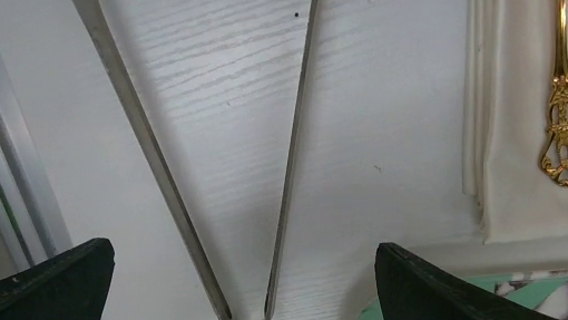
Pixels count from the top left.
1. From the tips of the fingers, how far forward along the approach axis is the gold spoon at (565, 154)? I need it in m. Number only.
0.070
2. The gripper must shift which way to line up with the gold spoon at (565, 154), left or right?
right
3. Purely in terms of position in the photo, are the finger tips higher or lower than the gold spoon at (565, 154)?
lower
